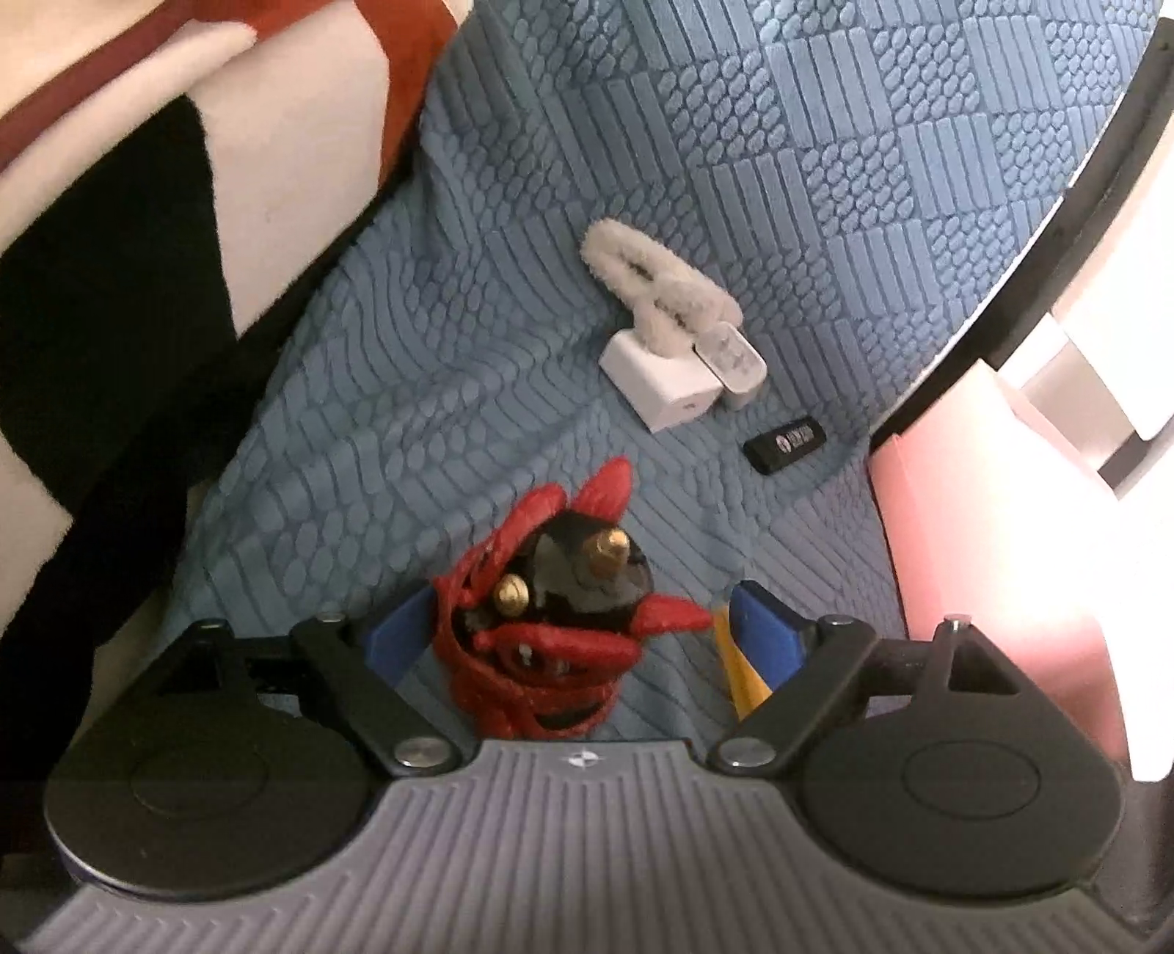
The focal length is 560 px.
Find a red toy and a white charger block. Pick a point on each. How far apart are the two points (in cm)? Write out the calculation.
Red toy: at (544, 614), depth ≈ 12.8 cm
White charger block: at (670, 392), depth ≈ 28.9 cm
Offset in the image plane ≈ 8.9 cm
Depth offset = 28.9 - 12.8 = 16.1 cm
Total distance = √(offset in the image plane² + depth offset²) = √(8.9² + 16.1²) = 18.4 cm
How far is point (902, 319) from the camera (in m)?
0.31
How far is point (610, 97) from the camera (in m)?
0.25
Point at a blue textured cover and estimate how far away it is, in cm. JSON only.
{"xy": [858, 166], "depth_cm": 25.4}
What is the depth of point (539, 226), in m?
0.29
